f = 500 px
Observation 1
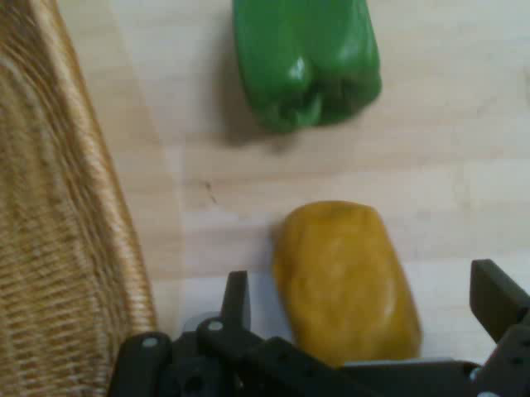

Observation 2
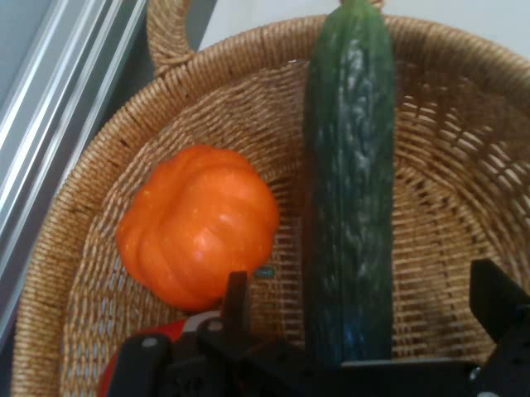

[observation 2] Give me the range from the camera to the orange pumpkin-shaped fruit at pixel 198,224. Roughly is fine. Looks like 206 millimetres.
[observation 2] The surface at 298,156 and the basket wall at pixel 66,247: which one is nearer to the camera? the basket wall at pixel 66,247
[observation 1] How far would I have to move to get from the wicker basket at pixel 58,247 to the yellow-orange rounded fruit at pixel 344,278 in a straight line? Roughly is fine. Close to 151 millimetres.
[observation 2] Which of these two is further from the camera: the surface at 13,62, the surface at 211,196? The surface at 13,62, I'd say.
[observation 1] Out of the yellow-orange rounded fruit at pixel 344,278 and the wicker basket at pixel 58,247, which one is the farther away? It's the wicker basket.
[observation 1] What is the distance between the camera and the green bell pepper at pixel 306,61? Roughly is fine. Approximately 213 millimetres.
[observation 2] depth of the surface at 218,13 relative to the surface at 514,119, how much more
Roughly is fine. My estimate is 107 millimetres.
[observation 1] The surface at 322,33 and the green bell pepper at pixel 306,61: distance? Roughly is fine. Around 14 millimetres.
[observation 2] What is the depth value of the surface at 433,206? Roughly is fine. Maybe 248 millimetres.
